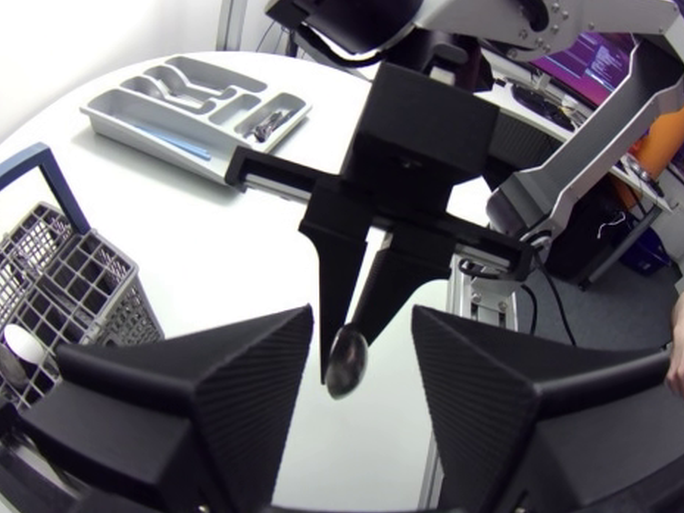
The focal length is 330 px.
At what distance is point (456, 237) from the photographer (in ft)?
0.493

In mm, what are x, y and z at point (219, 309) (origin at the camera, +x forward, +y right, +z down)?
(334, -129, 57)

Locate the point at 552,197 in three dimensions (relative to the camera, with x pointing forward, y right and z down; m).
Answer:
(0.297, 0.221, -0.059)

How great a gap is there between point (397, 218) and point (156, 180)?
410mm

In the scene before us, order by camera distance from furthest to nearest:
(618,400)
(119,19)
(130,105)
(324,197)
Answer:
(119,19), (130,105), (324,197), (618,400)

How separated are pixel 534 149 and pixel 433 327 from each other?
91.39 inches

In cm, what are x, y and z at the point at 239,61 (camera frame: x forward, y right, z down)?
(72.8, -27.6, -49.9)

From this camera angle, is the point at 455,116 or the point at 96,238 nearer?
the point at 455,116

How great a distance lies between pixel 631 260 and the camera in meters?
1.777

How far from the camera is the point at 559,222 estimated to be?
286mm

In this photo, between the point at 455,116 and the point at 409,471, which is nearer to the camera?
the point at 455,116

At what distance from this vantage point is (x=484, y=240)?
15.3cm

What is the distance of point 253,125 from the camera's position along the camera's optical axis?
52.6 centimetres

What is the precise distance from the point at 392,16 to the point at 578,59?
5.952ft

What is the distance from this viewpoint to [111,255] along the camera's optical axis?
21.0 cm

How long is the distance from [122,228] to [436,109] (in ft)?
1.338

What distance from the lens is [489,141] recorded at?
93 mm

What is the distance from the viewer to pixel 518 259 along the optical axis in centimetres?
15.5

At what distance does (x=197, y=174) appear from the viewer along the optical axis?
0.433 meters

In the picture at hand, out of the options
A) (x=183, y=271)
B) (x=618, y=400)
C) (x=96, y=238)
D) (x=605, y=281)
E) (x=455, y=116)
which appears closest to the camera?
(x=618, y=400)

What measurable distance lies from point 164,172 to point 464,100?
46.0cm

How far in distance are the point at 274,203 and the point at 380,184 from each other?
0.325 m

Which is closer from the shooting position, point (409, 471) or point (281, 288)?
point (409, 471)
